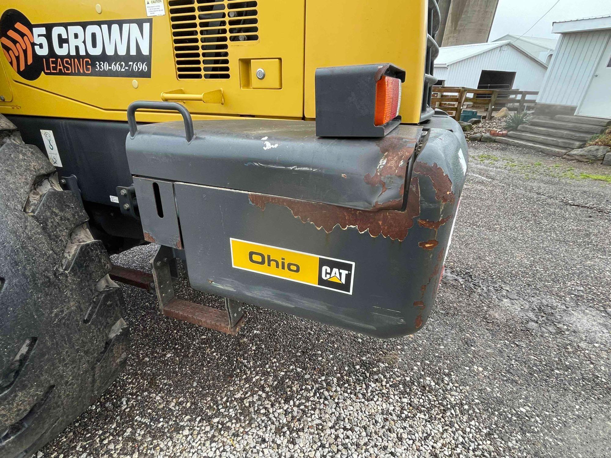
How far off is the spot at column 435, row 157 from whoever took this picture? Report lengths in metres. Roughly 1.15 meters.
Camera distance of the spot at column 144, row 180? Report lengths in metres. Maybe 1.46 meters.
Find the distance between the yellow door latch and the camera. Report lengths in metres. The yellow door latch sits about 1.58 meters away.
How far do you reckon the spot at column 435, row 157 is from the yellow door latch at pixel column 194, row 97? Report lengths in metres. I'd say 0.95 meters.
